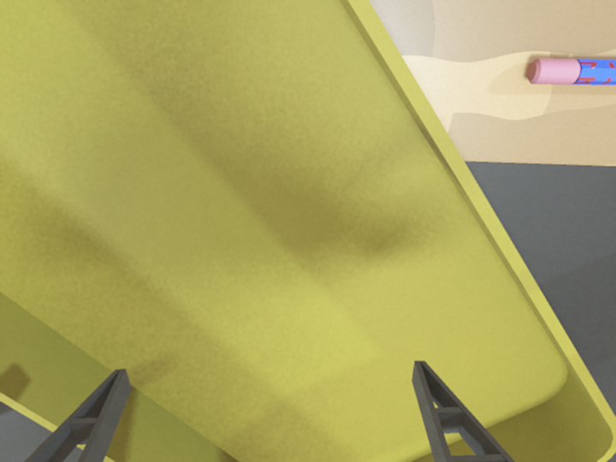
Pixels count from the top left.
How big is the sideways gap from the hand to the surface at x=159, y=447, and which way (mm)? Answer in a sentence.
Measured sideways from the fingers, the position of the surface at x=159, y=447 is 55 millimetres left.
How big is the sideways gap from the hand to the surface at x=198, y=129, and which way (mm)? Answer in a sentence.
Measured sideways from the fingers, the position of the surface at x=198, y=129 is 24 millimetres left.
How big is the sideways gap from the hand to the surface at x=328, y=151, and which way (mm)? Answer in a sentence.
Measured sideways from the fingers, the position of the surface at x=328, y=151 is 19 millimetres right.
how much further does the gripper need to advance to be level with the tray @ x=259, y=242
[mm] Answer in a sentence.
The tray @ x=259, y=242 lies ahead of the gripper tips, along the gripper axis, by 52 millimetres.
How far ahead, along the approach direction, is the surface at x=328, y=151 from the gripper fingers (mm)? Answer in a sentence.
Only counting the approach direction, the surface at x=328, y=151 is forward of the fingertip plane by 52 millimetres.
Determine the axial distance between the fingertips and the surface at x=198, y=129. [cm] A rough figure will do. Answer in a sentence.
The forward distance from the fingertips along the approach axis to the surface at x=198, y=129 is 5 centimetres.
